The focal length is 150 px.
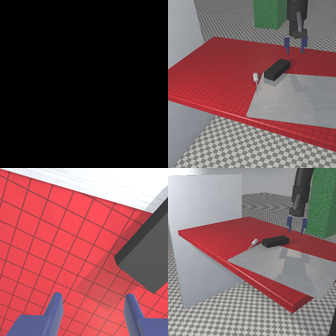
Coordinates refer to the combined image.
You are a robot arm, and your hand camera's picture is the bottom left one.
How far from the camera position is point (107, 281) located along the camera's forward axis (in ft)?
0.544

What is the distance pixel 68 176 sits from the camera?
0.451 feet

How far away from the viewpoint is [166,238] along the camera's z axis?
0.401ft

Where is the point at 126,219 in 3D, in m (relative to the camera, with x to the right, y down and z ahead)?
(0.041, -0.031, 0.146)

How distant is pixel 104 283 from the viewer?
16.7cm

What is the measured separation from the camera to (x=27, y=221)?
152mm

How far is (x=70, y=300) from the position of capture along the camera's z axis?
0.175 meters

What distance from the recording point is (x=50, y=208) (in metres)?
0.147

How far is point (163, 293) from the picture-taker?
16.6 centimetres

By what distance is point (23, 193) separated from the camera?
0.476 ft
